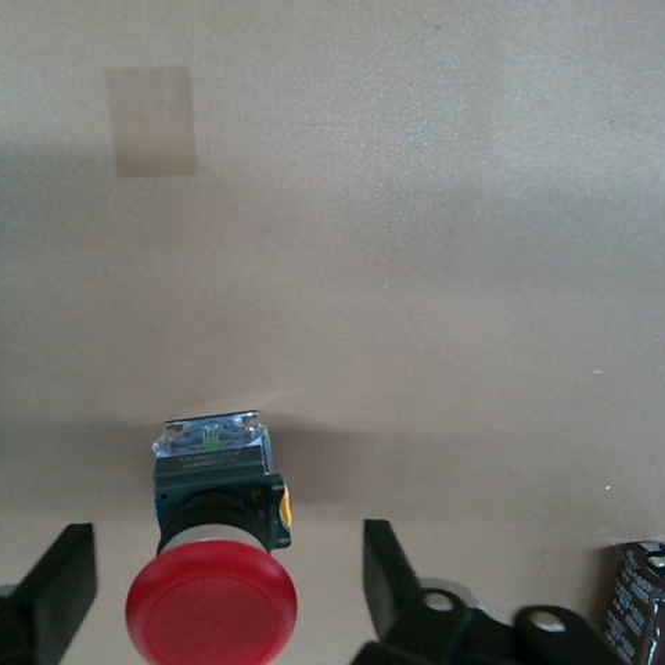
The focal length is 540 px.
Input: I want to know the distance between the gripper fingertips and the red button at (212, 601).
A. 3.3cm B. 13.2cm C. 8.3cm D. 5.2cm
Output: D
